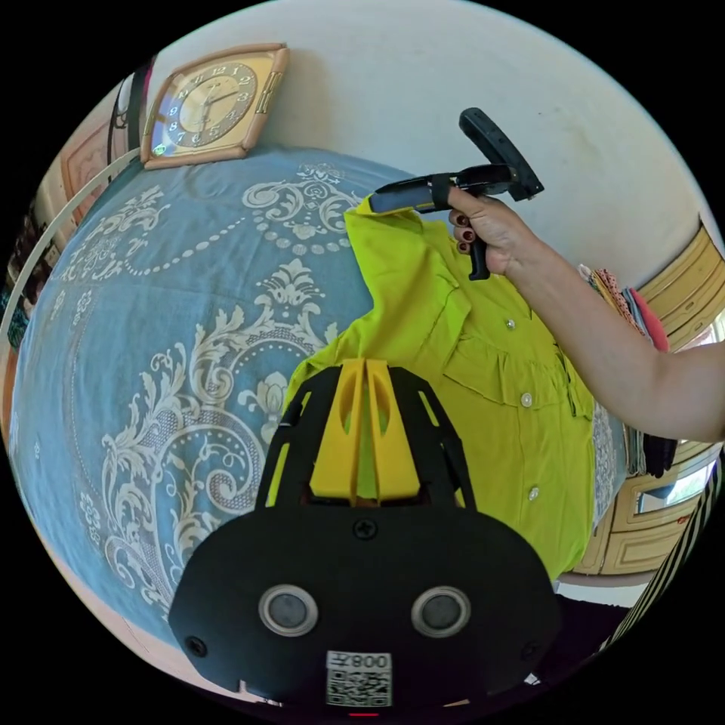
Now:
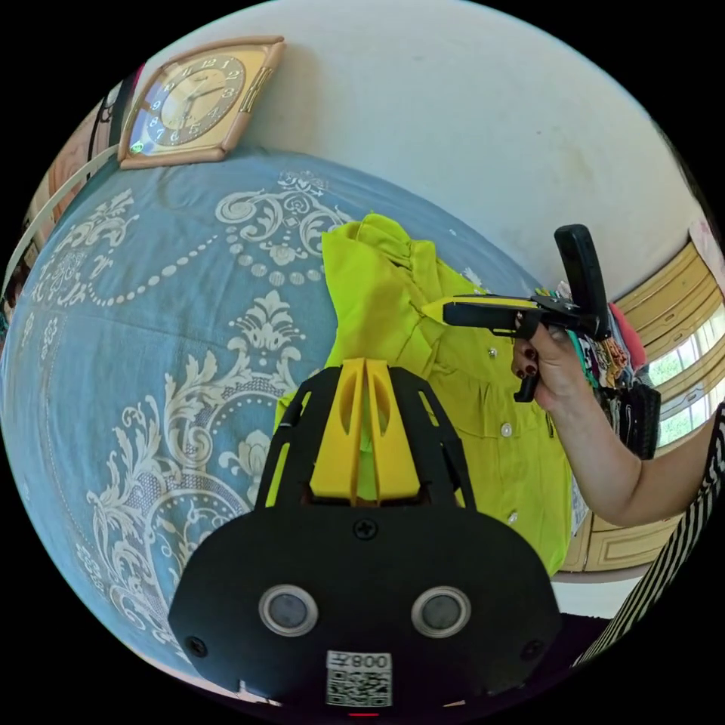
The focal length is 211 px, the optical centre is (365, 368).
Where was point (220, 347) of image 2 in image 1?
[248, 303]
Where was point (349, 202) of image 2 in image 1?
[363, 187]
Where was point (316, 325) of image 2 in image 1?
[335, 286]
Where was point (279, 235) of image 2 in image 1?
[301, 216]
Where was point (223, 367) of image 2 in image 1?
[249, 318]
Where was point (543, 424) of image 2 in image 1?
[565, 401]
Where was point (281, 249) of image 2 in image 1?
[303, 227]
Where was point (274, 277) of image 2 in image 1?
[297, 248]
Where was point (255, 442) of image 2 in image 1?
[273, 383]
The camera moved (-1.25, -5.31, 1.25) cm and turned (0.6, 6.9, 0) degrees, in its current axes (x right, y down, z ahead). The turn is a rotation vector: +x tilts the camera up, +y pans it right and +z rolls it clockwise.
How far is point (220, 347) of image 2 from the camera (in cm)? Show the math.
Match in image 1: (248, 303)
Lens distortion: too large to triangulate
Estimated depth ~ 19.0 cm
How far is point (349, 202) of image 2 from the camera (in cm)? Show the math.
Match in image 1: (363, 187)
Lens distortion: too large to triangulate
Estimated depth ~ 37.3 cm
